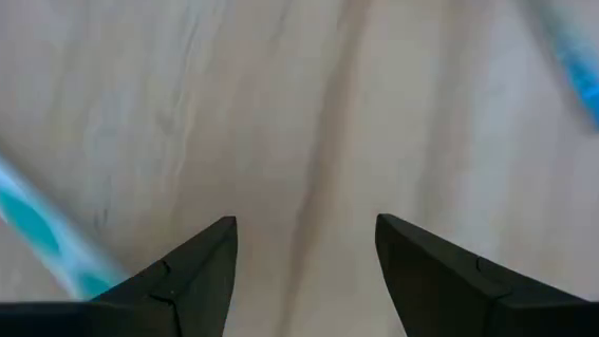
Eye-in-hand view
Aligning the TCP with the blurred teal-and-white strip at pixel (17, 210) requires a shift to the left.
